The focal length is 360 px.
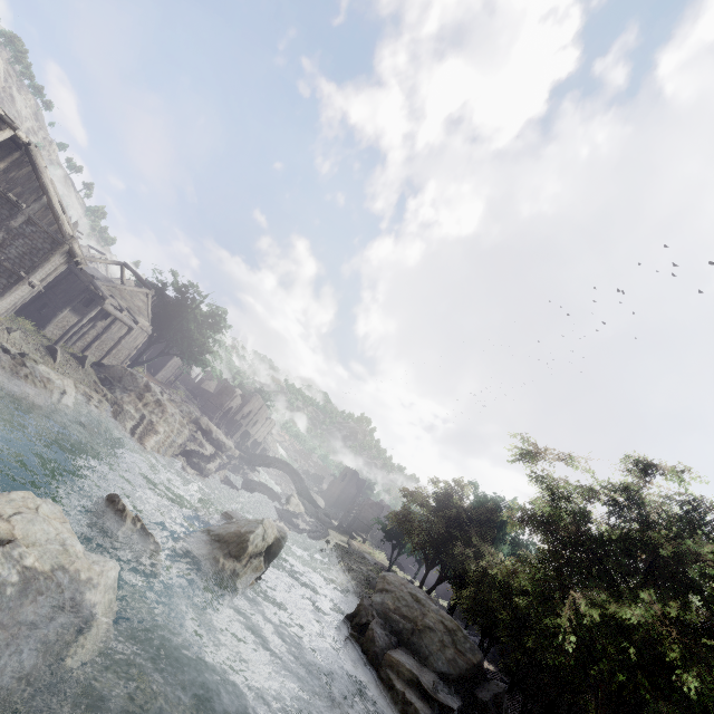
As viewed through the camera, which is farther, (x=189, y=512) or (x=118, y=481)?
(x=189, y=512)

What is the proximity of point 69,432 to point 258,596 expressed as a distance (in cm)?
1388

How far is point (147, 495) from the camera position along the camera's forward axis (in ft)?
69.1

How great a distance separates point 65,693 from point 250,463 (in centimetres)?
5318

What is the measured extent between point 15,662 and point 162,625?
5907 mm

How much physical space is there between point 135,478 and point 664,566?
26.0 metres

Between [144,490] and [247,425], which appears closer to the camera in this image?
[144,490]

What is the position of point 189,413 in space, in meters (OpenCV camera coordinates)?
(-19.69, 6.61, 41.88)

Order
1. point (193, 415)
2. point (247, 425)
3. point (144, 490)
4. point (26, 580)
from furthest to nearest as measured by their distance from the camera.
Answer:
1. point (247, 425)
2. point (193, 415)
3. point (144, 490)
4. point (26, 580)

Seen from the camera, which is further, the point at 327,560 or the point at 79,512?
the point at 327,560

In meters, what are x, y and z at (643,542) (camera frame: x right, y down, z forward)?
(8.47, 5.50, 10.56)

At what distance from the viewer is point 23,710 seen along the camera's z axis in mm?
6711

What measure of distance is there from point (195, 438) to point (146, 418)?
10.5m

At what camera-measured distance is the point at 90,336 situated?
31.9 metres

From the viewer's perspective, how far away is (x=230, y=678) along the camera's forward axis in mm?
11555

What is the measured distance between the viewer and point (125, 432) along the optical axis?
27625 mm

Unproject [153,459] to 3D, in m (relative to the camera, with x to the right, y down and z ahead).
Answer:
(-16.00, 8.02, 28.06)

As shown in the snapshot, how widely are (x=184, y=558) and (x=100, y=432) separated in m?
13.1

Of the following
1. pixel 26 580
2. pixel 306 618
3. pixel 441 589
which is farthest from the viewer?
pixel 441 589

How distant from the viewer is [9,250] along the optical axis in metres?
20.2

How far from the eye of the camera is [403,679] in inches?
605

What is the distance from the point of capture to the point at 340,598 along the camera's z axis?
80.3 feet

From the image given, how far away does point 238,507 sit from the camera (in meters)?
32.7
